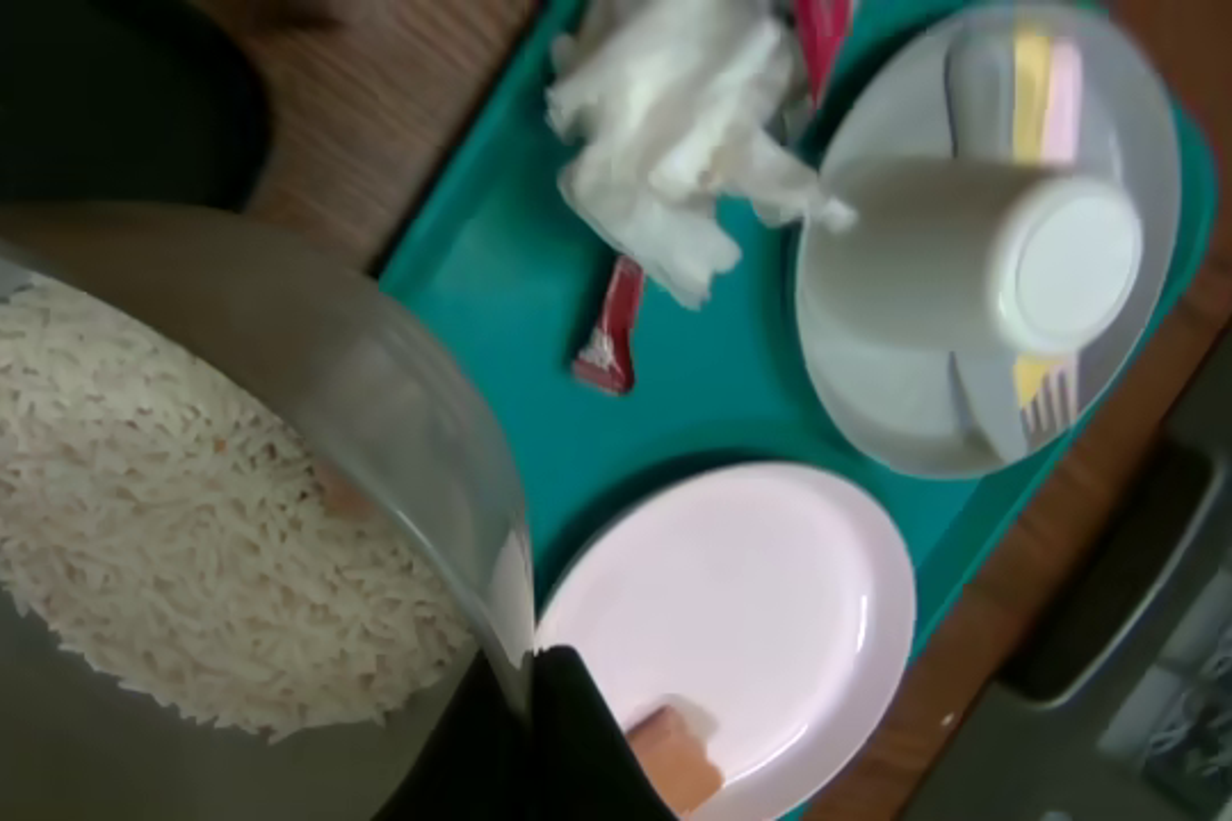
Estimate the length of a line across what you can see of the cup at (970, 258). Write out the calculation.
Actual size ≈ 6.3 cm
Opposite edges: (964, 351), (977, 160)
Size in the image = sqrt((977 - 964)^2 + (351 - 160)^2) = 191 px
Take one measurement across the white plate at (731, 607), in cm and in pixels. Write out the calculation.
Actual size ≈ 12.8 cm
Opposite edges: (663, 703), (879, 510)
Size in the image = sqrt((879 - 663)^2 + (703 - 510)^2) = 290 px
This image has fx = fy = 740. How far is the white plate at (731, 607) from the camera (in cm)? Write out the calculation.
Distance = focal length * actual size / size in the image = 740 * 12.8 / 290 = 32.7 cm
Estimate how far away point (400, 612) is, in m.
0.131
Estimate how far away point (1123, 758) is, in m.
0.337
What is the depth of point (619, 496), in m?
0.301
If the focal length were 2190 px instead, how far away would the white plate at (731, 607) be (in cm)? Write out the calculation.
Distance = focal length * actual size / size in the image = 2190 * 12.8 / 290 = 96.7 cm
